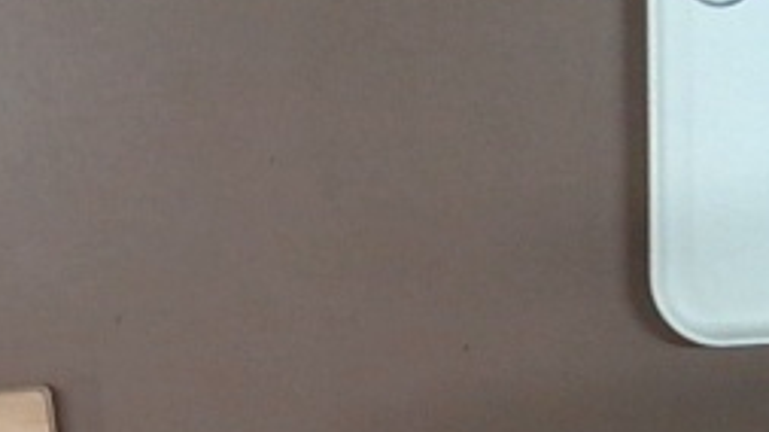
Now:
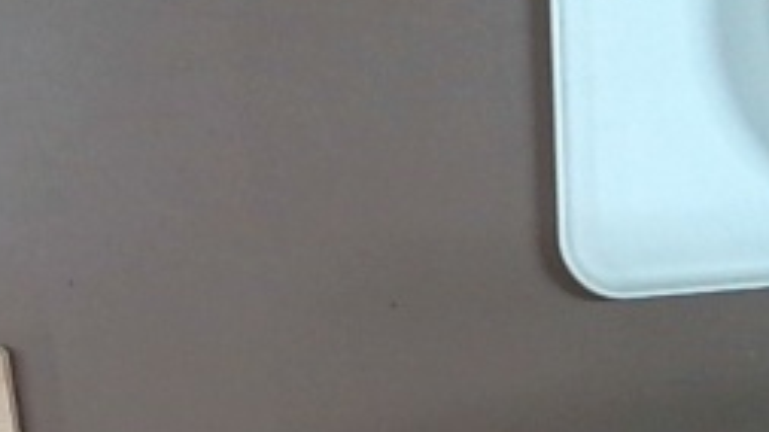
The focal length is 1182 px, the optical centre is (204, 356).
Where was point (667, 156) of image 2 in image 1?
out of view
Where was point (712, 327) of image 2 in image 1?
out of view
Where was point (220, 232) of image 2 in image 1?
[280, 267]
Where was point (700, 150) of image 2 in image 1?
out of view
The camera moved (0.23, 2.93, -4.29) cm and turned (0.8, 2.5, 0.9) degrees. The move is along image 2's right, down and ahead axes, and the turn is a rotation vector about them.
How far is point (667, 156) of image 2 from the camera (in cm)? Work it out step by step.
In image 1: out of view, so can't triangulate
Depth by eye ≈ 59.6 cm
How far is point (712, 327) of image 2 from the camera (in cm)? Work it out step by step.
In image 1: out of view, so can't triangulate
Depth by eye ≈ 61.0 cm
